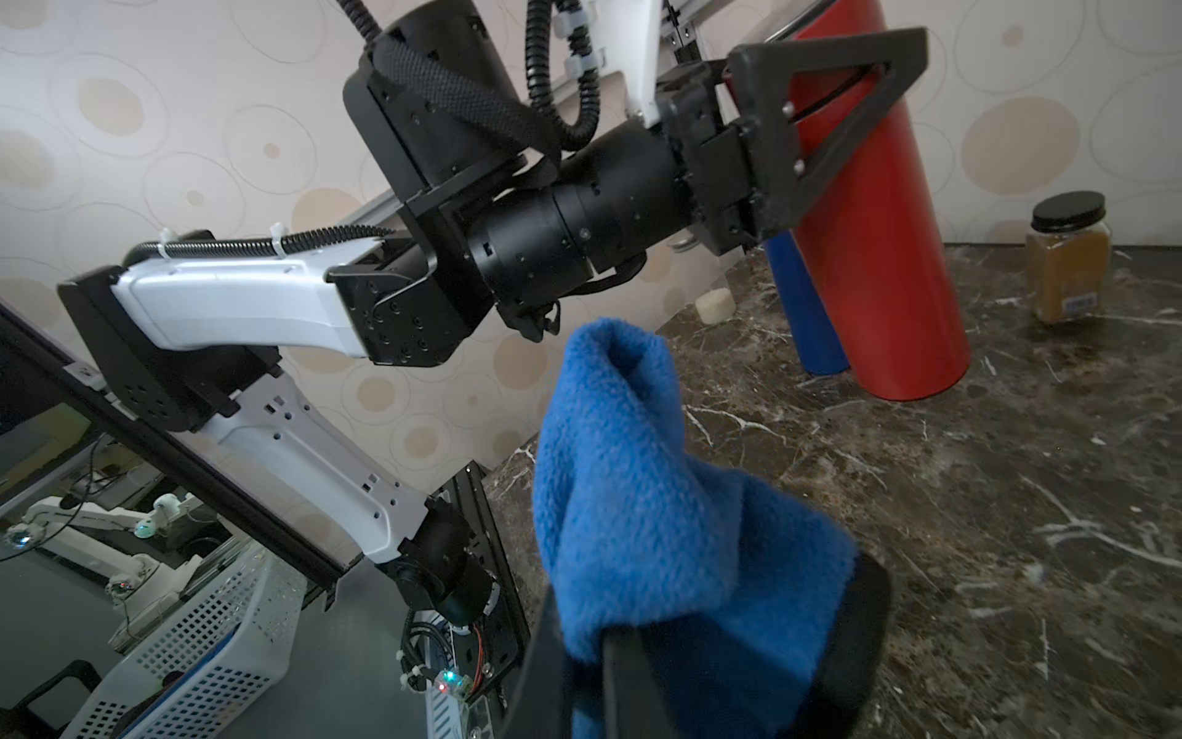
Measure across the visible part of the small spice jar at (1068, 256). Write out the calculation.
True size: about 11.0 cm
Edges: (1068, 193), (1069, 320)
Size in pixels = sqrt((1069 - 1068)^2 + (320 - 193)^2) = 127 px
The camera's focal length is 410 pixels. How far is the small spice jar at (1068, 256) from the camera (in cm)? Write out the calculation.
Depth = focal length * true size / size in pixels = 410 * 11.0 / 127 = 35.5 cm
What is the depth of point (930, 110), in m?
0.530
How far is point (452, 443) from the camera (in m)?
0.770
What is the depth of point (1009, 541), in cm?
30.1
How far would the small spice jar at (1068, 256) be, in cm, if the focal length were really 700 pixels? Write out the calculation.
Depth = focal length * true size / size in pixels = 700 * 11.0 / 127 = 60.6 cm
